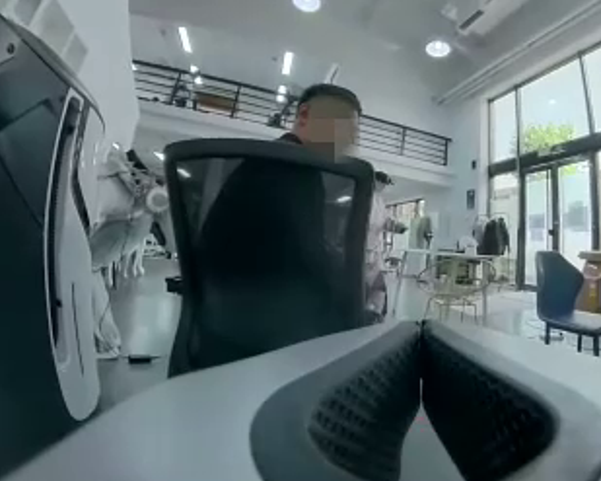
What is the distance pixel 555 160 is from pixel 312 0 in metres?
5.68

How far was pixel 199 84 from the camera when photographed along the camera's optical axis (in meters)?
6.19

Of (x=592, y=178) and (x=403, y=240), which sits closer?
(x=592, y=178)

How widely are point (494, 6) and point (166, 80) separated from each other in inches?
284.22

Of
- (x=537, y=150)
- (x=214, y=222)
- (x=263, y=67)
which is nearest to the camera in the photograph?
(x=214, y=222)

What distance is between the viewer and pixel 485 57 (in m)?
4.91

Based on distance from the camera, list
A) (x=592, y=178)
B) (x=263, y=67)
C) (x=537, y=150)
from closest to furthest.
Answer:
(x=592, y=178)
(x=537, y=150)
(x=263, y=67)

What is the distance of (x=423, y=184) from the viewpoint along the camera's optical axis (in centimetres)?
695.4

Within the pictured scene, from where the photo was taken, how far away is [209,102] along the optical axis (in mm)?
6385

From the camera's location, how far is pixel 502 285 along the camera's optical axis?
514.6cm

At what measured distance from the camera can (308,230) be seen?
2.132ft

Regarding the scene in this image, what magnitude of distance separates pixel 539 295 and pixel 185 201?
185.3cm

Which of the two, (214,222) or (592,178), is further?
(592,178)

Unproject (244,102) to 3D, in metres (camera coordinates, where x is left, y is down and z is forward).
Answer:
(1.363, -2.898, 6.247)

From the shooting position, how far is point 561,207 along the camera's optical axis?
3.92 metres

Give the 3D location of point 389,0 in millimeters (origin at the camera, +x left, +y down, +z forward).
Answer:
(-1532, -5118, 4866)

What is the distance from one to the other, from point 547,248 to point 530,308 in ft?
5.42

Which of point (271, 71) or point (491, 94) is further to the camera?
point (271, 71)

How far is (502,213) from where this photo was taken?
533.7 centimetres

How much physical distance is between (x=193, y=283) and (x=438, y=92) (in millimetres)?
8210

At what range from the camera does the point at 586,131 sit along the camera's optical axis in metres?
3.18

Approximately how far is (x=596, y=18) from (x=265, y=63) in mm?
7251

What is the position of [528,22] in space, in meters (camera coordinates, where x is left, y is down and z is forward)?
(-4.241, -4.369, 3.607)
